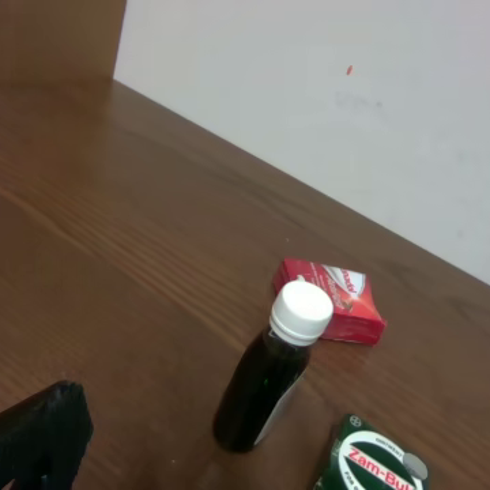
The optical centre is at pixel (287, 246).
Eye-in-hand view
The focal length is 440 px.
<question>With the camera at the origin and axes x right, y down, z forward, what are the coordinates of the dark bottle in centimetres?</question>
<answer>(-0.7, 6.0, 22.9)</answer>
